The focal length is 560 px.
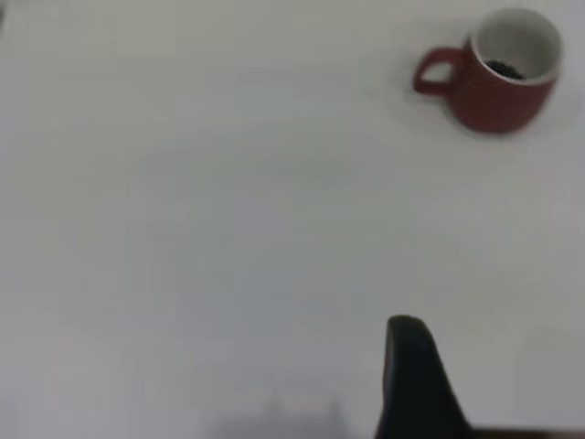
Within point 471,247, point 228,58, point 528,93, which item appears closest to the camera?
point 528,93

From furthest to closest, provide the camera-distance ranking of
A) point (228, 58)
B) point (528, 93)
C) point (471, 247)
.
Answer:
point (228, 58), point (471, 247), point (528, 93)

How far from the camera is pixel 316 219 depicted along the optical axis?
523mm

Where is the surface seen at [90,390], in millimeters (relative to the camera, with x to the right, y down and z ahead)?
(-179, 140, 484)

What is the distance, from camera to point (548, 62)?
1.603ft

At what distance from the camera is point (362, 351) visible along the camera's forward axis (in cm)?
48.2

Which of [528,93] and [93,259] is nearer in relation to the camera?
[528,93]

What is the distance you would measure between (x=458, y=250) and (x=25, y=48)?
1.615ft

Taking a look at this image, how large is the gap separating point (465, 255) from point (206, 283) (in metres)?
0.235

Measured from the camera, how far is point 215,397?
0.477 metres

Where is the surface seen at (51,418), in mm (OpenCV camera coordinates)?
(-209, 163, 478)

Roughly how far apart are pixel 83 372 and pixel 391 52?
425mm

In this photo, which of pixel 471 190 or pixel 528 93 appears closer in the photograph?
pixel 528 93

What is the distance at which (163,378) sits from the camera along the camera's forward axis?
484 millimetres

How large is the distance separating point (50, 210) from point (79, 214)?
0.092 ft

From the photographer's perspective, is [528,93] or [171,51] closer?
[528,93]

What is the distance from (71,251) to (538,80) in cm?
43.5

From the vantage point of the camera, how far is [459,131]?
54.6 cm

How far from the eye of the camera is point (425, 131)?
21.57 inches

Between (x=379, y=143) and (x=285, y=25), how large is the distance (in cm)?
16.9

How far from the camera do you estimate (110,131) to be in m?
0.563

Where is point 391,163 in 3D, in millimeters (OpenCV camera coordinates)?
(89, -61, 538)

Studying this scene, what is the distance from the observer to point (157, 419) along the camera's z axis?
1.553 feet
